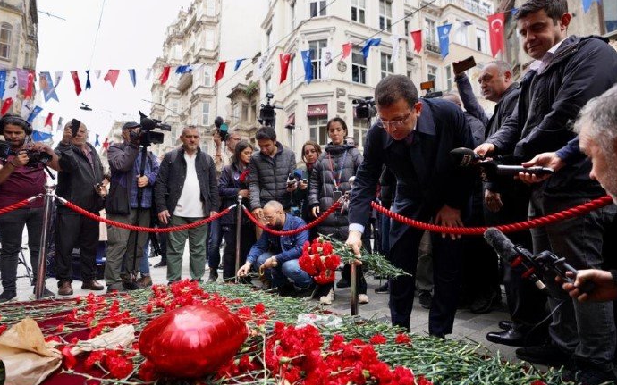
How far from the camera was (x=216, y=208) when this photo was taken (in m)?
5.01

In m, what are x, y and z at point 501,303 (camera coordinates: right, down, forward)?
(1.99, 1.14, 3.83)

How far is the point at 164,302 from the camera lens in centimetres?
301

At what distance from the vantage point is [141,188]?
15.4 ft

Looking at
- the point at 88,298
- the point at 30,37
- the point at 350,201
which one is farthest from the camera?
the point at 30,37

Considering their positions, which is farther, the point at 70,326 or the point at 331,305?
the point at 331,305

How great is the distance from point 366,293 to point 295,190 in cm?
173

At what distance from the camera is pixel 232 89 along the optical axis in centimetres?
2739

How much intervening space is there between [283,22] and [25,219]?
66.8 feet

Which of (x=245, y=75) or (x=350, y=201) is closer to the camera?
(x=350, y=201)

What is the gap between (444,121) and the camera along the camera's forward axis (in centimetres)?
236

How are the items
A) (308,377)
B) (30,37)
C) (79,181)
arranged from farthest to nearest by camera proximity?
(30,37), (79,181), (308,377)

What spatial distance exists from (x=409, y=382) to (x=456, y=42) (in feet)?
89.9

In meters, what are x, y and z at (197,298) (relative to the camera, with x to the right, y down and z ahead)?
(-0.92, 0.88, 3.13)

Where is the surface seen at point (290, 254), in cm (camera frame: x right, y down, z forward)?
(-20, 69, 423)

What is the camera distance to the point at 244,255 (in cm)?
520

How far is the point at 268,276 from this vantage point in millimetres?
4495

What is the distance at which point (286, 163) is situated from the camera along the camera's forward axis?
491cm

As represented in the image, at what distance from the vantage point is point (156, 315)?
9.26 ft

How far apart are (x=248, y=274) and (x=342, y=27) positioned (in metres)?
18.2

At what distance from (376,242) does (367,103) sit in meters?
2.21

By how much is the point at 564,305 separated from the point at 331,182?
9.41 feet

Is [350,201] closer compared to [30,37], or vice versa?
[350,201]
